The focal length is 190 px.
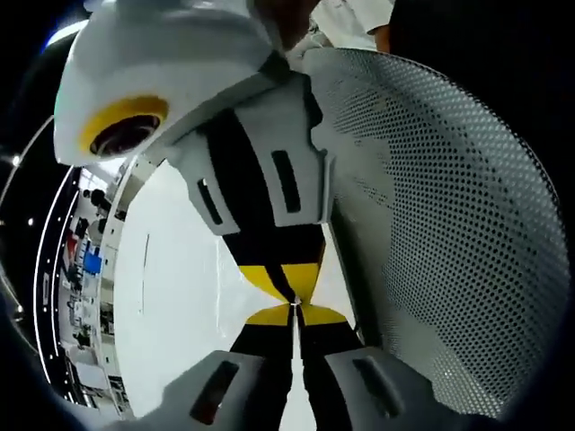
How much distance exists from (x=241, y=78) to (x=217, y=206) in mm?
69

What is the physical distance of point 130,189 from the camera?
232.8 cm

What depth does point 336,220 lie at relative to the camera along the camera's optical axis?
0.24m

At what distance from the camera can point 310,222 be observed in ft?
0.29

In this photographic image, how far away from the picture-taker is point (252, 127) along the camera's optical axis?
0.07m

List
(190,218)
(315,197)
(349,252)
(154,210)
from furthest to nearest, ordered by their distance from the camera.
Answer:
(154,210), (190,218), (349,252), (315,197)

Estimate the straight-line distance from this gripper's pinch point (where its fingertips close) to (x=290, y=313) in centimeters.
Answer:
2.9

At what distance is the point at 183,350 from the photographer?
10.05 inches

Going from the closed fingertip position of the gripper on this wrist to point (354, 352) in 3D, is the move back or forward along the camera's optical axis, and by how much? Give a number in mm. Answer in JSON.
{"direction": "back", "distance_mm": 72}

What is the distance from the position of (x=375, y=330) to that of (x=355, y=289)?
5.3 cm

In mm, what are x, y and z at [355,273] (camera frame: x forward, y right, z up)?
(199, 70, -64)

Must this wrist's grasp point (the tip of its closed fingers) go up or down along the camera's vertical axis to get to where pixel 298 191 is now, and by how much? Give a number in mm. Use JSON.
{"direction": "up", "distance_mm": 61}

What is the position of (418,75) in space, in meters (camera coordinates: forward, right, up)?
(0.073, 0.077, 0.086)

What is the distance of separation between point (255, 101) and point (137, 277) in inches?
28.24

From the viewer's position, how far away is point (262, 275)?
114 mm

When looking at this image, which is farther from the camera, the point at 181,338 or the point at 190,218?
the point at 190,218

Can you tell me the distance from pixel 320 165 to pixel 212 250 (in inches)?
11.60

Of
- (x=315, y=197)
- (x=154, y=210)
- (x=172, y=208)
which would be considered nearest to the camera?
(x=315, y=197)

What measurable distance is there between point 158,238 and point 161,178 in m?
0.37

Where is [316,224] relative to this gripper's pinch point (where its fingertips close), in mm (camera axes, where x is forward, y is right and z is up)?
(-32, 14, 46)

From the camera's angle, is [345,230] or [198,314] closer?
[345,230]

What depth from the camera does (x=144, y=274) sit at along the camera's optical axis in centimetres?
44.2

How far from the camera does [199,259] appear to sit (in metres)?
0.32

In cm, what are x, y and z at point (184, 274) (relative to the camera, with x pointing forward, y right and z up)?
(32.9, -21.9, -11.7)

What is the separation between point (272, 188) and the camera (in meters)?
0.08

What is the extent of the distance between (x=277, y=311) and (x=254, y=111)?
9.9cm
